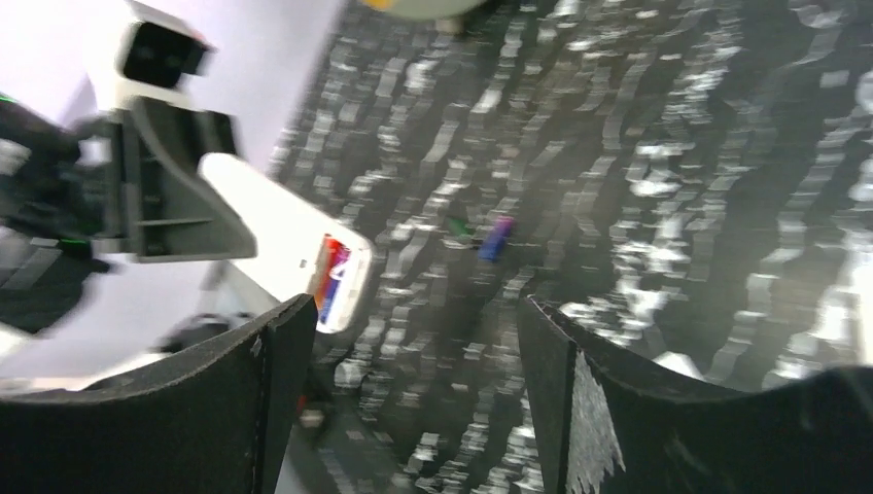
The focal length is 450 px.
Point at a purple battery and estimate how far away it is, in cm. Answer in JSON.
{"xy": [341, 259], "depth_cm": 21.9}
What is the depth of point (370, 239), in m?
0.516
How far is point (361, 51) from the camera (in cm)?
61.6
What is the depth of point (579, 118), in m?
0.374
